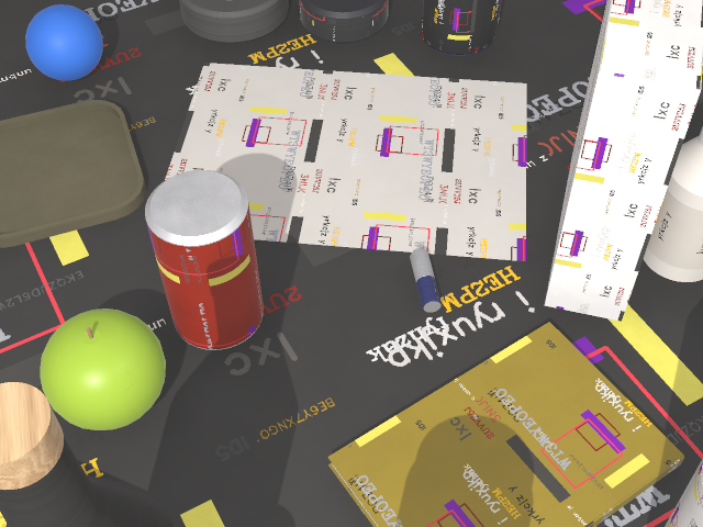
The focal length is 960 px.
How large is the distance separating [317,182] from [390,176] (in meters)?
0.060

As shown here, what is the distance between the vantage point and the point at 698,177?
2.126 feet

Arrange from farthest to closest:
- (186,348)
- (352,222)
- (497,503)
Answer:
(352,222), (186,348), (497,503)

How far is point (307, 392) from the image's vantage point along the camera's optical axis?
661 mm

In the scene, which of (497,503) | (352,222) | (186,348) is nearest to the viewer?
(497,503)

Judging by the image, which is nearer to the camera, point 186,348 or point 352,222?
point 186,348

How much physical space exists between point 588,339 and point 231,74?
1.345ft

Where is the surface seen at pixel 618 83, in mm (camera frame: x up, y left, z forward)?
(101, -151, 539)

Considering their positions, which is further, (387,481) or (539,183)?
(539,183)

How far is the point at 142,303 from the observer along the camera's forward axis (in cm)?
71.2

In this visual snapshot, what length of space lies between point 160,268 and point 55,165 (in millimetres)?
227

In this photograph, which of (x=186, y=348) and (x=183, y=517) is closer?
(x=183, y=517)

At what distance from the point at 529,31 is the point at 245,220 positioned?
43.2 cm

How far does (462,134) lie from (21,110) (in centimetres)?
39.1

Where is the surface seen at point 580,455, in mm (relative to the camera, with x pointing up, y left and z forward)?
(-123, -147, 614)

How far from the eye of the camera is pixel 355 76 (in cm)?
87.4

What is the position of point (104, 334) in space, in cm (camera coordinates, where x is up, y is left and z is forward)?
(-4.5, 15.6, 60.4)

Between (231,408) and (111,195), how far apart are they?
229mm

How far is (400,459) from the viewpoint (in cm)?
61.4

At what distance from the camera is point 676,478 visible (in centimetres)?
61.5

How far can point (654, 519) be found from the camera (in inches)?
23.53

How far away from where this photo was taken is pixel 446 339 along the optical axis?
2.254 feet

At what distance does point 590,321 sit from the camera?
69.6 centimetres
